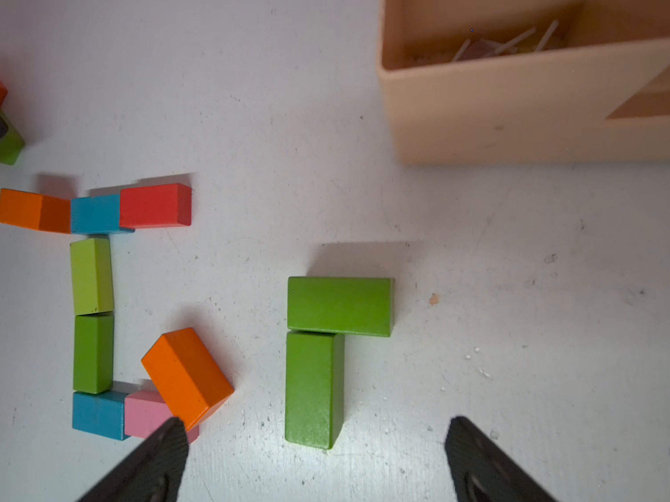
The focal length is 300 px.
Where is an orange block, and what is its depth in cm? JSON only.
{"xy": [191, 383], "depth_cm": 20.1}
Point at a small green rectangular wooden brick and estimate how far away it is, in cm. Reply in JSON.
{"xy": [91, 251], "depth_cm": 25.4}
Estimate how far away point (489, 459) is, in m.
0.07
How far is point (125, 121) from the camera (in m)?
0.27
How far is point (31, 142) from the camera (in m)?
0.31
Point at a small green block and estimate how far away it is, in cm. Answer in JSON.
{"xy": [3, 153], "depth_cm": 30.5}
